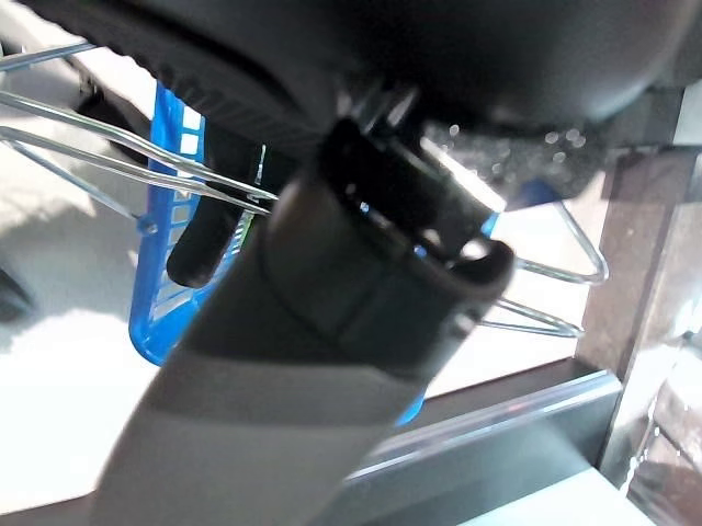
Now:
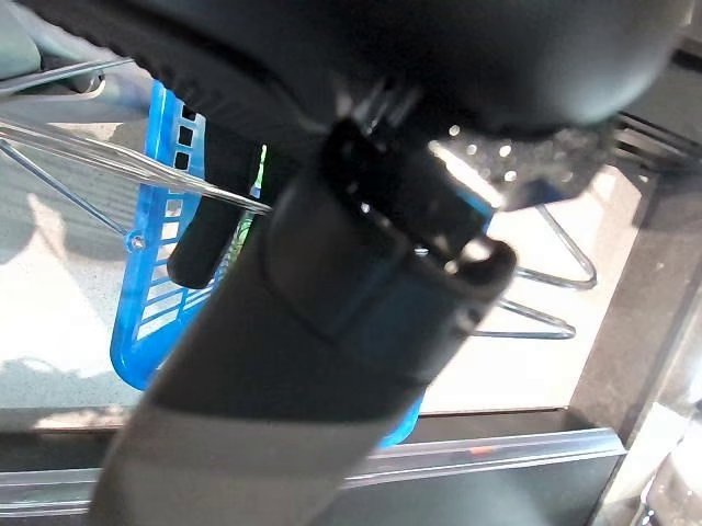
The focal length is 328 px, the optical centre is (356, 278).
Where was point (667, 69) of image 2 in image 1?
hidden
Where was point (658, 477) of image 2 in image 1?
[659, 398]
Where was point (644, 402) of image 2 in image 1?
[633, 346]
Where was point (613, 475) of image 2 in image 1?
[617, 406]
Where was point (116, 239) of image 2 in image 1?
hidden
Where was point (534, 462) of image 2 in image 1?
[546, 413]
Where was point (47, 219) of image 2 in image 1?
hidden
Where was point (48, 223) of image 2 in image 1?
hidden
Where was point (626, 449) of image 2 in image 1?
[624, 386]
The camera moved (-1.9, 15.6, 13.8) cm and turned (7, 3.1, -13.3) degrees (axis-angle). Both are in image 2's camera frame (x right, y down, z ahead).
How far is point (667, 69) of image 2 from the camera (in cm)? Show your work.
Same point in image 1: hidden, so can't triangulate
Depth by eye ≈ 41.5 cm
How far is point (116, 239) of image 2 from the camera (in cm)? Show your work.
Same point in image 1: hidden, so can't triangulate
Depth by eye ≈ 42.1 cm
